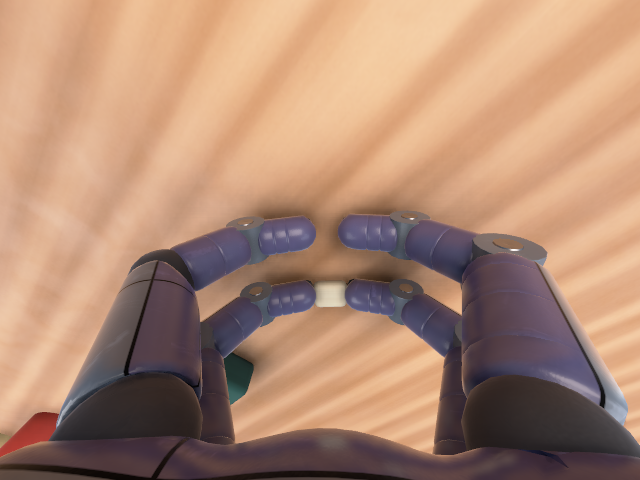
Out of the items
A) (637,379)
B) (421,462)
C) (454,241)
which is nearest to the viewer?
(421,462)

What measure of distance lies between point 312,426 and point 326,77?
0.301 m

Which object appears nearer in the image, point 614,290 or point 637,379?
point 614,290

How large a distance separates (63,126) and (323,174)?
13.0 cm

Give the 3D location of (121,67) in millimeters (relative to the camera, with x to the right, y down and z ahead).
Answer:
(-87, -76, 99)

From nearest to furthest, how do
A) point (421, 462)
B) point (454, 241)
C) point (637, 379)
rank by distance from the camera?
1. point (421, 462)
2. point (454, 241)
3. point (637, 379)

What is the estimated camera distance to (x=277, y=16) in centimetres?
9.0

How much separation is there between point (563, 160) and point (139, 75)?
0.669 feet

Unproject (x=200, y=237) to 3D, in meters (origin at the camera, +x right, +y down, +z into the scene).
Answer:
(-0.053, -0.001, 0.099)

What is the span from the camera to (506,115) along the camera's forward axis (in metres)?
0.103

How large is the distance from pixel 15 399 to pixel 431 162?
0.431 m

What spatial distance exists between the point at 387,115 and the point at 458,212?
0.066 metres

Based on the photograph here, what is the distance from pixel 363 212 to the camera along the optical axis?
126 millimetres

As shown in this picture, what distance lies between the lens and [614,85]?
0.318 feet

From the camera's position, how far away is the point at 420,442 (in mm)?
245

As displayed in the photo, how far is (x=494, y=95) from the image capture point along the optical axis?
0.100m

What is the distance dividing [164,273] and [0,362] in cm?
28.3

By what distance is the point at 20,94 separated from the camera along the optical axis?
0.343ft

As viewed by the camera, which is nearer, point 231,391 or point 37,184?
point 37,184

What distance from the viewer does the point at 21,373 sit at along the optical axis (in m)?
0.206

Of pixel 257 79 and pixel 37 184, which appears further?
pixel 37 184

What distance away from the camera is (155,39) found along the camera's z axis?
0.094 m

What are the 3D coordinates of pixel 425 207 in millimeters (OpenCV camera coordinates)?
(58, -18, 124)
